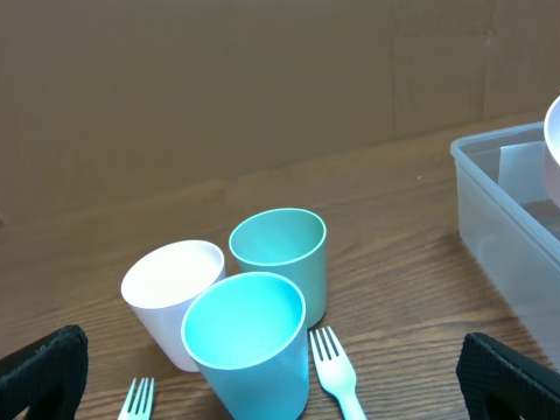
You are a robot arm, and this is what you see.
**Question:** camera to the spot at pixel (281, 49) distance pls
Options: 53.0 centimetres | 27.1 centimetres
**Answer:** 53.0 centimetres

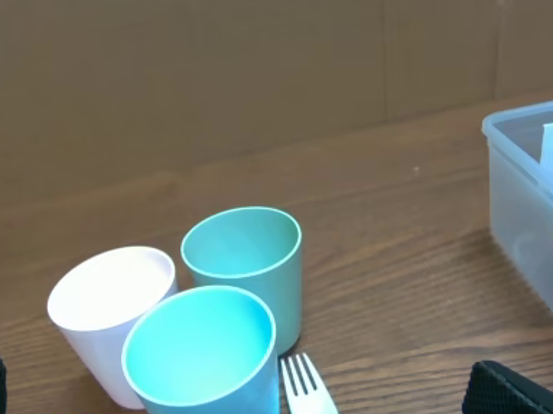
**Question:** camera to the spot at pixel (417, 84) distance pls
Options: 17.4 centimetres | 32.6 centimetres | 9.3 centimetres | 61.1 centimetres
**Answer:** 61.1 centimetres

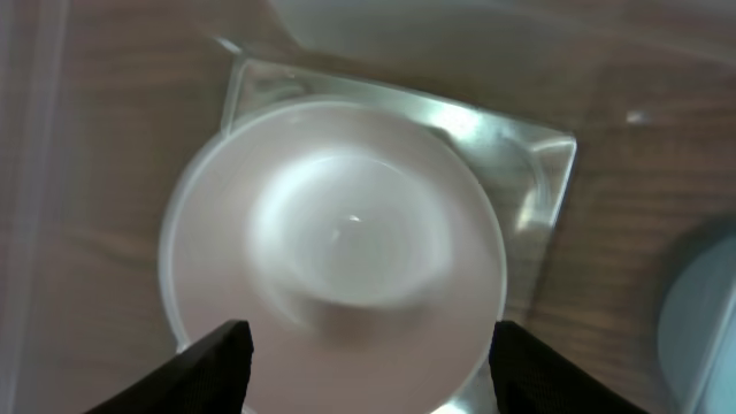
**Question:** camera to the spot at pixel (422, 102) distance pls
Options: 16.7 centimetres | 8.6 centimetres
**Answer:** 16.7 centimetres

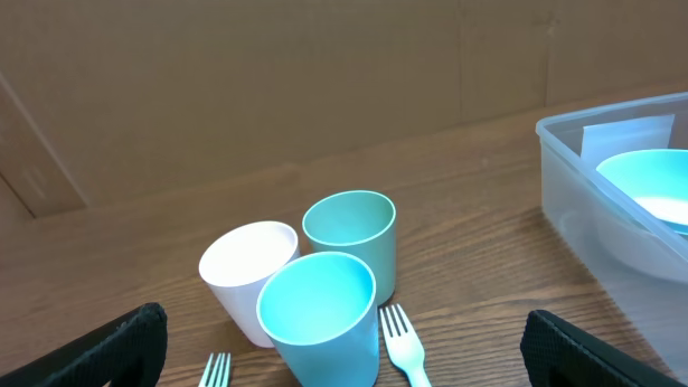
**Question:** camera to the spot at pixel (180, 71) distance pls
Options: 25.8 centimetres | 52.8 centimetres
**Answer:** 52.8 centimetres

